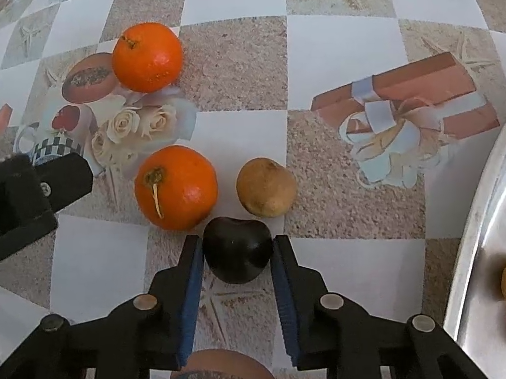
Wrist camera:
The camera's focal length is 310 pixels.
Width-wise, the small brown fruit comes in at 0.025 m.
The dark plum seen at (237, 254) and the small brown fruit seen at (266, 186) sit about 0.029 m from each other.
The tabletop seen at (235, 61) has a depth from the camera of 0.164 m.
